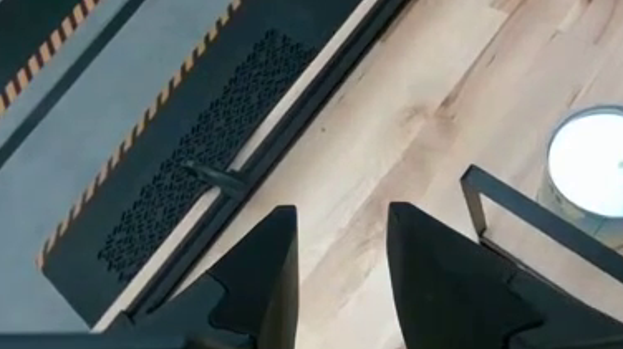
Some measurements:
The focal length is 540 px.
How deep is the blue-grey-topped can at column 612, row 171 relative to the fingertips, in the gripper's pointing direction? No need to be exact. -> 0.18 meters
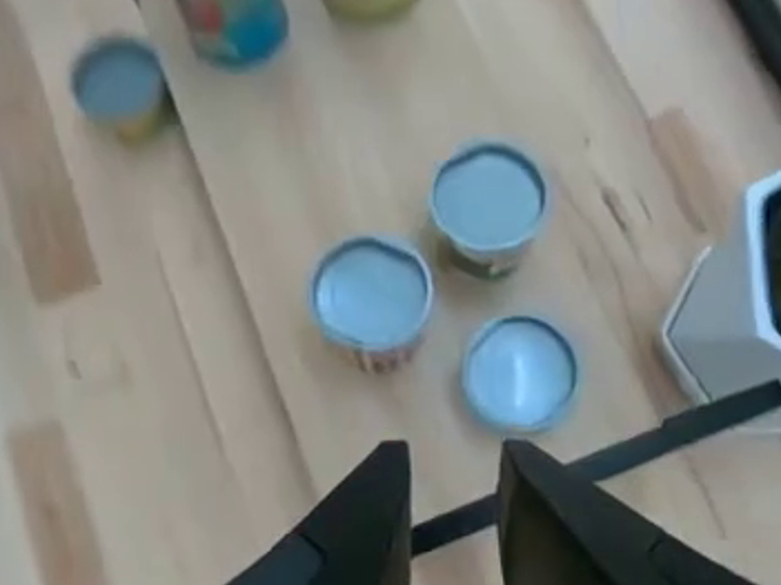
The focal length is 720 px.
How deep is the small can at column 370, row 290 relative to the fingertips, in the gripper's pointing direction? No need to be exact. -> 0.28 meters
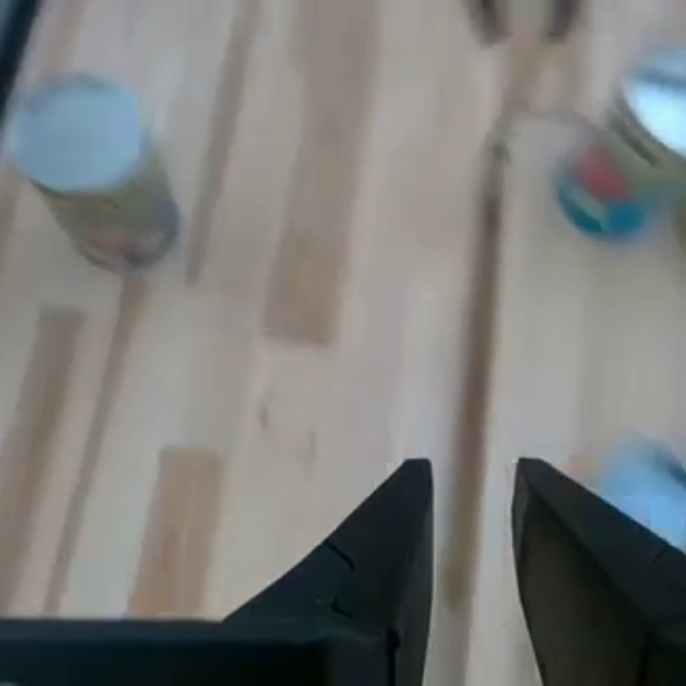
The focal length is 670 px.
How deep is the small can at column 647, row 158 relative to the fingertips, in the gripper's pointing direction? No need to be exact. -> 0.28 meters
